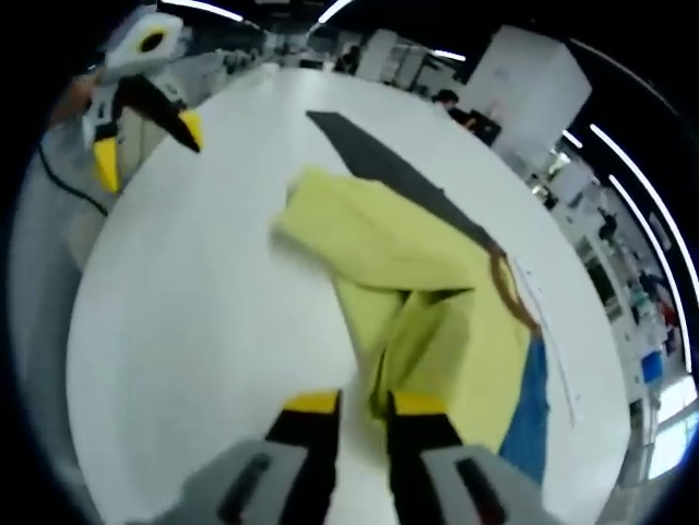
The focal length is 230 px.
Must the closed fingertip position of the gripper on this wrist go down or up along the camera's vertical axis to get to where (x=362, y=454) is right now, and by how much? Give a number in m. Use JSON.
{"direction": "down", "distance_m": 0.057}

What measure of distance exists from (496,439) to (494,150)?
2.81 m

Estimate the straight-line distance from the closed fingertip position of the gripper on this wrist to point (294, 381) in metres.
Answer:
0.06

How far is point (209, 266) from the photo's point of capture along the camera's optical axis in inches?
6.14

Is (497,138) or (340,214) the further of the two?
(497,138)

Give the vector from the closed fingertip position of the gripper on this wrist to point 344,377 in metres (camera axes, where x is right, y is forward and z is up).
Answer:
(-0.022, 0.019, -0.009)

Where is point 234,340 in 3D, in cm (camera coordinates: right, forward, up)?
(-8.6, 13.5, -3.9)

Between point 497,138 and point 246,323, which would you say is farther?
point 497,138

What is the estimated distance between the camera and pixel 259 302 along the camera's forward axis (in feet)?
0.51

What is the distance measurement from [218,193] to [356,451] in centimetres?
26.6

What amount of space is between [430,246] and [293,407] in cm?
21.6

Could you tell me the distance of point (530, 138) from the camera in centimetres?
161.1

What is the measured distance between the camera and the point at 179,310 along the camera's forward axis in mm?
130

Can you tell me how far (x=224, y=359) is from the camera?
12.6 cm

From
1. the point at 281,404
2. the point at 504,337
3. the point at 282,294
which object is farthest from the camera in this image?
the point at 504,337

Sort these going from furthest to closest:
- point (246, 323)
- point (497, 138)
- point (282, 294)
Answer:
point (497, 138)
point (282, 294)
point (246, 323)

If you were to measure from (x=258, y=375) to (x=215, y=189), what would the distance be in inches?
7.83

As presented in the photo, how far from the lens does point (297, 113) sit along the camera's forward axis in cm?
37.8

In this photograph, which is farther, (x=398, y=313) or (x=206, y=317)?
(x=398, y=313)

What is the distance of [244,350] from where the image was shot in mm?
135

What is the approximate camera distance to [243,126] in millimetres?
294

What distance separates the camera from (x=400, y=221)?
25.6 centimetres

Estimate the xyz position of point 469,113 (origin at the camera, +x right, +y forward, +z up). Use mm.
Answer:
(1219, 1849, 1910)

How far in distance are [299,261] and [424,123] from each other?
2.545 feet

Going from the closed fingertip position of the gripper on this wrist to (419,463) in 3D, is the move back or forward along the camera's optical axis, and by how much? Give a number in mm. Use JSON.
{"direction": "back", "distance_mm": 77}

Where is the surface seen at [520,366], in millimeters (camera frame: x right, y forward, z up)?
(177, 198, -93)

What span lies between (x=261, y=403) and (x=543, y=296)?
413mm
